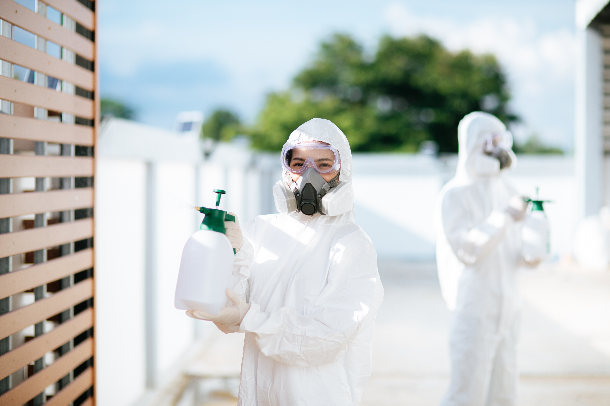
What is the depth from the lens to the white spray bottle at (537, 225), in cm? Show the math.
Edge pixels: (537, 187), (535, 263)
Actual size across the view ≈ 29.1 cm
Size in pixels = √((537 − 535)² + (263 − 187)²) = 76 px
Focal length ≈ 1440 px
Depth = focal length × actual size / size in pixels = 1440 × 29.1 / 76 = 551.4 cm
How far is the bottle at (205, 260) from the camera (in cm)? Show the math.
Edge pixels: (216, 208), (198, 310)
Actual size across the view ≈ 23.9 cm
Size in pixels = √((216 − 198)² + (310 − 208)²) = 104 px
Depth = focal length × actual size / size in pixels = 1440 × 23.9 / 104 = 330.9 cm
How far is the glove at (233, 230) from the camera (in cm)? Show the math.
Edge pixels: (228, 213), (238, 250)
Actual size across the view ≈ 9.2 cm
Size in pixels = √((238 − 228)² + (250 − 213)²) = 38 px
Depth = focal length × actual size / size in pixels = 1440 × 9.2 / 38 = 348.6 cm
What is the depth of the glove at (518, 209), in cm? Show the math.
Edge pixels: (525, 197), (514, 219)
Actual size across the view ≈ 9.4 cm
Size in pixels = √((525 − 514)² + (219 − 197)²) = 25 px
Depth = focal length × actual size / size in pixels = 1440 × 9.4 / 25 = 541.4 cm
